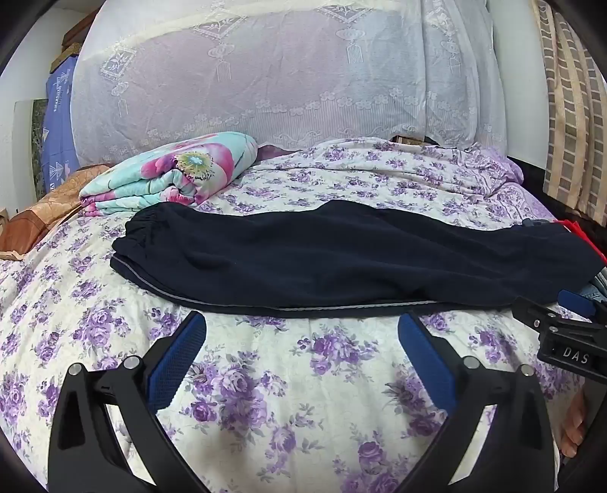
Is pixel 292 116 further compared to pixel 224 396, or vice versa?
pixel 292 116

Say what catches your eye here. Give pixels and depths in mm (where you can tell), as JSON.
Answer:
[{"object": "pale lace curtain", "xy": [266, 76]}, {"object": "tan checked drape", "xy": [568, 113]}, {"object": "bed", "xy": [304, 379], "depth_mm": 147}, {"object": "folded floral quilt", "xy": [171, 174], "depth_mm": 390}, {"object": "dark navy pants", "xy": [322, 258], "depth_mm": 249}]

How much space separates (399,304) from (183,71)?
0.934 meters

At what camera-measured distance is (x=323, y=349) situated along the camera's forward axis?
170 millimetres

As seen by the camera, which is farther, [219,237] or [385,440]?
[219,237]

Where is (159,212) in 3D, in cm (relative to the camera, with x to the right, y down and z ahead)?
(-19.5, -5.1, 27.6)

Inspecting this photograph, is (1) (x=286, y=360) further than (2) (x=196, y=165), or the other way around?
(2) (x=196, y=165)

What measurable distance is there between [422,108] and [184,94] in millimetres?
828

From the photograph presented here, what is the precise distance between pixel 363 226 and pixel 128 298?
0.290 meters

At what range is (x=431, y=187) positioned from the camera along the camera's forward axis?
559 millimetres

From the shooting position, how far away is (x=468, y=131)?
24.64 inches

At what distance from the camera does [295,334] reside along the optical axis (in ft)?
0.612

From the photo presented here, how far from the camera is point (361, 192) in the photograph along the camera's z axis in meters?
0.538

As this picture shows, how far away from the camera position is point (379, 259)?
0.259m

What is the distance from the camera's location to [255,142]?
2.378 feet

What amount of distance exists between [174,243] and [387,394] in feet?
0.882

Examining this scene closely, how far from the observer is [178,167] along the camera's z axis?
39.2cm

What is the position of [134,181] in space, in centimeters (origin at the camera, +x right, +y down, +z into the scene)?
(-37.1, -15.2, 40.5)
